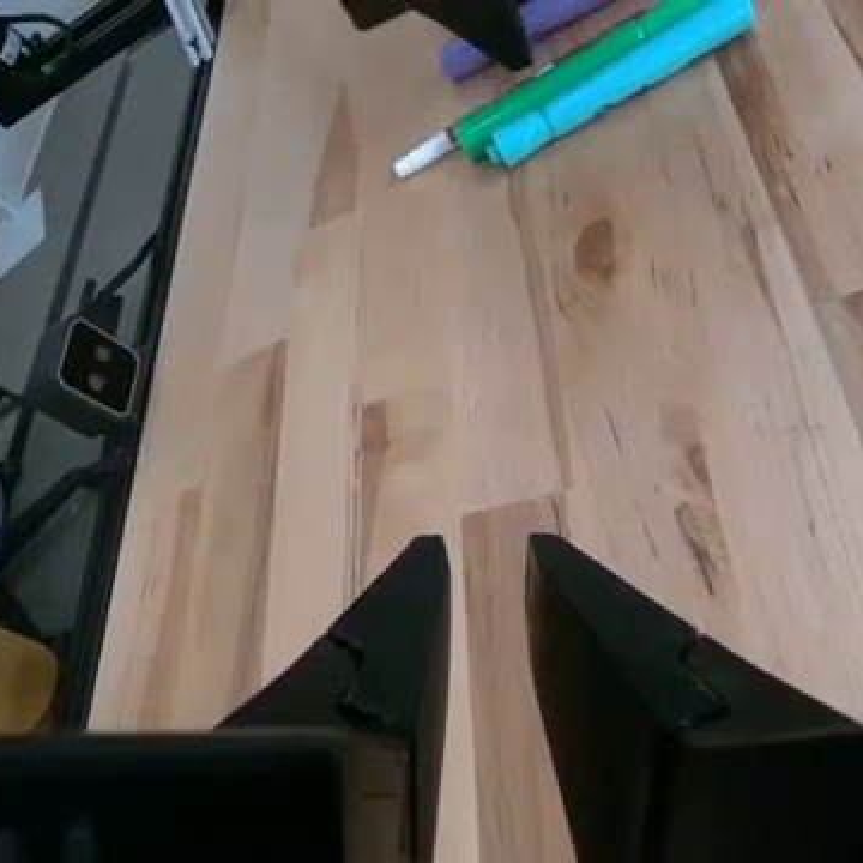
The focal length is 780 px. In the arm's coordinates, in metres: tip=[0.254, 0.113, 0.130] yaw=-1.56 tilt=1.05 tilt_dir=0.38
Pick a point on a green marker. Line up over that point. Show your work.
Green marker: pixel (466, 135)
Going straight down, the gripper lands at: (738, 746)
Error right in the picture ~ -0.058 m
Error up in the picture ~ 0.275 m
Picture right, in the arm's axes = (cos(yaw), sin(yaw)) = (cos(-1.56), sin(-1.56)) = (0.011, -1.000)
Picture up, in the arm's axes = (-sin(yaw), cos(yaw)) = (1.000, 0.011)
Move = error right * picture right + error up * picture up = -0.058 * (0.011, -1.000) + 0.275 * (1.000, 0.011) = (0.274, 0.061) m
New position = tip + move = (0.254, 0.113) + (0.274, 0.061) = (0.528, 0.174) m
Distance to move = sqrt(0.274**2 + 0.061**2) = 0.281 m
Lined up already (within 0.02 m)? 0.281 >= 0.02, so no
